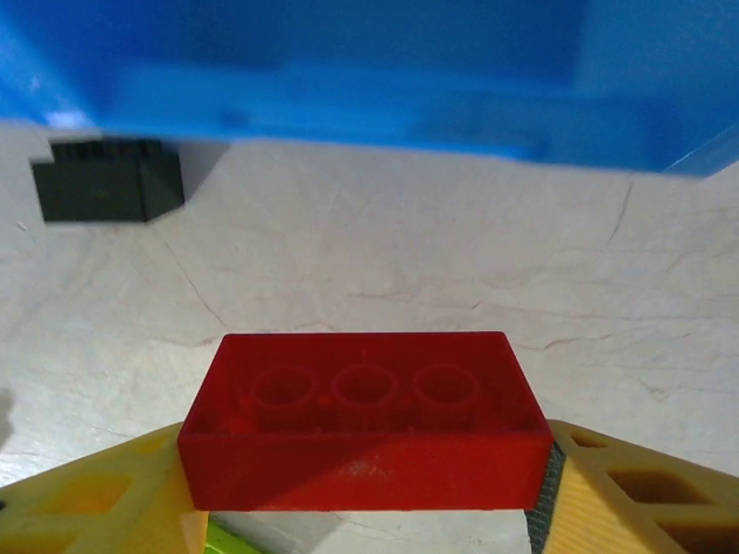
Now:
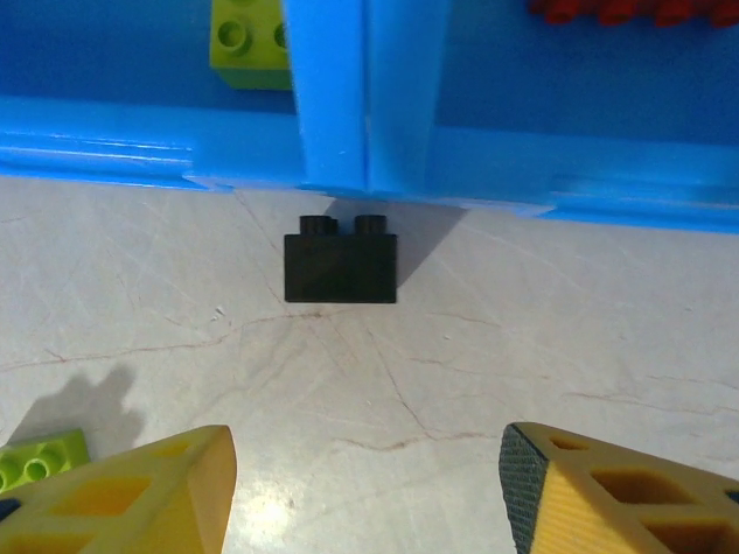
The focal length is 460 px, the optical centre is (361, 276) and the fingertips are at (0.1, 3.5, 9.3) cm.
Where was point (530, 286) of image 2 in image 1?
[310, 198]
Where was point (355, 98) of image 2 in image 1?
out of view
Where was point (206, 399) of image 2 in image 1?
[26, 308]
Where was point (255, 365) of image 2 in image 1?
[65, 276]
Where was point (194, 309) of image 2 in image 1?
out of view
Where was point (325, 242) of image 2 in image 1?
[71, 169]
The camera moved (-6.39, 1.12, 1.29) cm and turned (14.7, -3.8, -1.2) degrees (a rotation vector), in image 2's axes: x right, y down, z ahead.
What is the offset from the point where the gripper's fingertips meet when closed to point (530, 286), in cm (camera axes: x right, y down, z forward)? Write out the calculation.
Same point in image 1: (310, 198)
Lens distortion: small
With the camera's turn undone = (310, 198) rotated by (-14.7, 3.8, 1.2) degrees = (342, 316)
Parallax in x = 342 - 530 = -188 px
Pixels from centre = 342 - 361 = -19 px
Depth = (focal length * move right - pixels from centre * move ahead) / parallax = (460 * (-6.39) - (-19) * 1.29) / (-188) = (-2939.4 - (-24.51)) / (-188) = -2914.89 / (-188) = 15.5 cm
Right of the camera = (x - centre x) * depth / focal length = (530 - 361) * 15.5 / 460 = 5.7 cm
Down from the camera = (y - centre y) * depth / focal length = (286 - 276) * 15.5 / 460 = 0.3 cm
From the fingertips = (right, down, depth) - fingertips = (5.7, 0.3, 15.5) - (0.1, 3.5, 9.3) = (5.6, -3.2, 6.2) cm
Would the fingertips close on that exact spot? no
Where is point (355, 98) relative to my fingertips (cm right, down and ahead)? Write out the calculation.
Same point in image 1: out of view, so can't triangulate
Estimated depth ≈ 7.9 cm
Right of the camera = (x - centre x) * depth / focal length = (355 - 361) * 7.9 / 460 = -0.1 cm
Down from the camera = (y - centre y) * depth / focal length = (98 - 276) * 7.9 / 460 = -3.1 cm
From the fingertips = (right, down, depth) - fingertips = (-0.1, -3.1, 7.9) - (0.1, 3.5, 9.3) = (-0.2, -6.6, -1.4) cm
Would the fingertips close on that exact spot? no
